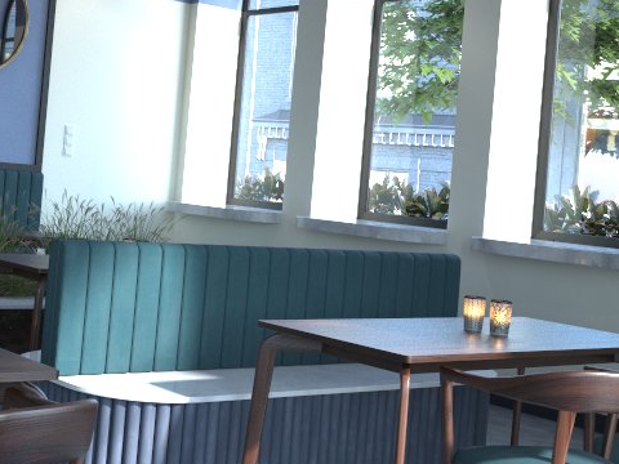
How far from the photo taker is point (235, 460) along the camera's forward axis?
423 cm

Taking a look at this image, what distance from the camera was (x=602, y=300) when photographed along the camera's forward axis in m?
6.56

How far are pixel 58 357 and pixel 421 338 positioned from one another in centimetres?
133

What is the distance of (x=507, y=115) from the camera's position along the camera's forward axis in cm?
726

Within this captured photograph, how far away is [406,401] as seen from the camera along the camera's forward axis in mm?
3414

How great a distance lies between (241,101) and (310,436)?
224 inches

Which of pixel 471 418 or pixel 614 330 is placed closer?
pixel 471 418

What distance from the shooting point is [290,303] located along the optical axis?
193 inches

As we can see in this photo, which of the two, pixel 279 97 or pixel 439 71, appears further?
pixel 279 97

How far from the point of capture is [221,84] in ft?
31.9

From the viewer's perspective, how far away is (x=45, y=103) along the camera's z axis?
8.71 metres

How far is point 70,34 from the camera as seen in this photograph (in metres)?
8.82

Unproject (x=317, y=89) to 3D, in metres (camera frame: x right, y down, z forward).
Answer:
(0.06, -1.04, 8.36)

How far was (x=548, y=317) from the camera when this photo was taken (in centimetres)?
682

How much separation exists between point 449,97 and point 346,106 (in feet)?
2.72

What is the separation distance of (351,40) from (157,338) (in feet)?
14.9

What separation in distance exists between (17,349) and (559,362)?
3070 mm

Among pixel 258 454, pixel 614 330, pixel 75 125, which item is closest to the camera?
pixel 258 454

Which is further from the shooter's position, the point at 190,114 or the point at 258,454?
the point at 190,114

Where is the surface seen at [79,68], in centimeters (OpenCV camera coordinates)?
(-183, -129, 891)

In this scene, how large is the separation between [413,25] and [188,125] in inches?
87.4

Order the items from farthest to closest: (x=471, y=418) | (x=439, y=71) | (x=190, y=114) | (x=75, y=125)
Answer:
(x=190, y=114) → (x=75, y=125) → (x=439, y=71) → (x=471, y=418)

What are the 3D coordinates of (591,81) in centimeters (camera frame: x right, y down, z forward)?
(175, -94, 724)
